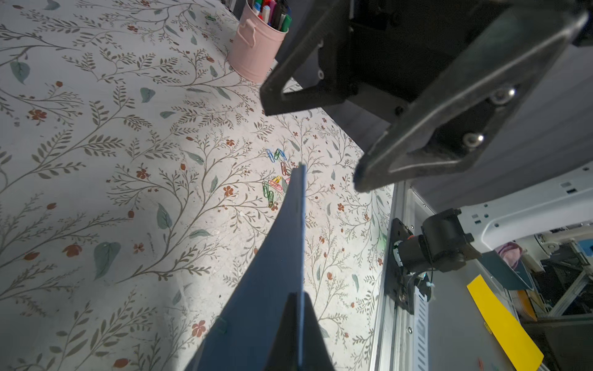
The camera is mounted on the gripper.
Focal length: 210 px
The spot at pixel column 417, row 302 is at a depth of 43 cm.
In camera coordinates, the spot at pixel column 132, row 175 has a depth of 25 cm.
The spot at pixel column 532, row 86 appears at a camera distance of 8 cm.
